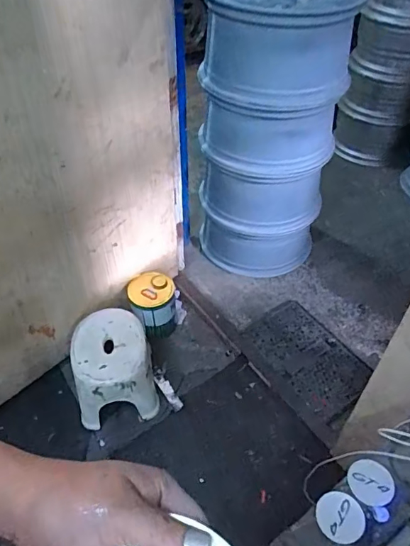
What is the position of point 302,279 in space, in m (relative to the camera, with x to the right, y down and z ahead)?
(0.410, 0.025, 1.865)

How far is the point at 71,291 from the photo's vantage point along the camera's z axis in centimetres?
135.6

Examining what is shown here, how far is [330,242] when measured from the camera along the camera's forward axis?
2.02 m

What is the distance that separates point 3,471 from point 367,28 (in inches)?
94.62

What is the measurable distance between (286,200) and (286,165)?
5.72 inches

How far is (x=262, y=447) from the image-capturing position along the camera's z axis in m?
1.37

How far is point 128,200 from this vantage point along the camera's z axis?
1360 millimetres

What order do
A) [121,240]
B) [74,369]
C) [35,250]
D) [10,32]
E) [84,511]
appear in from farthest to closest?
[121,240]
[74,369]
[35,250]
[10,32]
[84,511]

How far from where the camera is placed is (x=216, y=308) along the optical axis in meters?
1.74

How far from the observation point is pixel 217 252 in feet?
6.22

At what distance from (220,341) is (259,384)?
22.5cm

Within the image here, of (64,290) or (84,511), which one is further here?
(64,290)

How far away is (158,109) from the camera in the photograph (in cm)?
126.8

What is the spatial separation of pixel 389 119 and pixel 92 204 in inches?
68.37

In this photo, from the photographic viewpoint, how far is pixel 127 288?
153.8 centimetres

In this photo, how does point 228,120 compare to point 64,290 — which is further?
point 228,120

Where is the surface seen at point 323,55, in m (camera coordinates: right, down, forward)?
(0.384, -0.702, 1.427)

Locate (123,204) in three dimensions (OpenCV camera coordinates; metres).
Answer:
(-0.246, -0.208, 1.351)

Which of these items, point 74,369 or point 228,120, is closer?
point 74,369

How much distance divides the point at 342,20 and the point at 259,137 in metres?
0.42

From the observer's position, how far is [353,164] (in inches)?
98.90

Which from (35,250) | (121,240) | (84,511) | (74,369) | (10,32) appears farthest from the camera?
(121,240)

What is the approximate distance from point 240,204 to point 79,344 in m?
0.82
